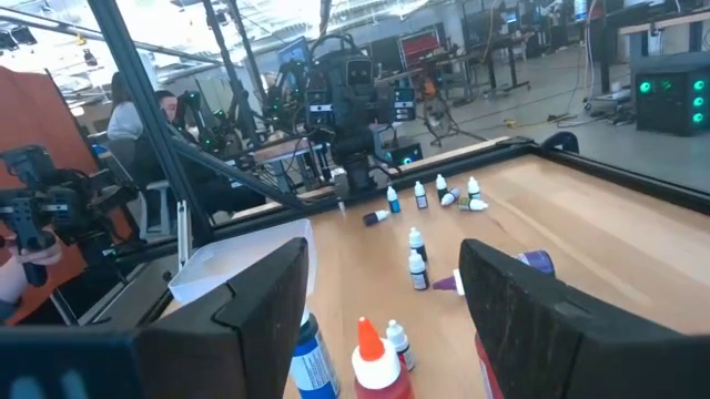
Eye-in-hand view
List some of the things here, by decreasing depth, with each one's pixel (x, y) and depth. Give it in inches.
computer monitor: [482, 24]; 175.3 in
black computer tower: [673, 100]; 109.0 in
translucent plastic bin: [214, 264]; 22.1 in
blue bottle: [312, 370]; 11.3 in
red bottle with orange cap: [379, 374]; 8.1 in

